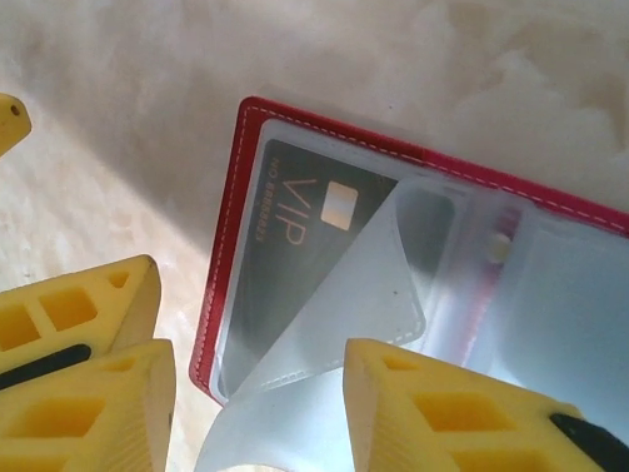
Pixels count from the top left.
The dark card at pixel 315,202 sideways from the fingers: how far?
right 0.6 inches
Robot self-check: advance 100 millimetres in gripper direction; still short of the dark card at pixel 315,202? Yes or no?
no
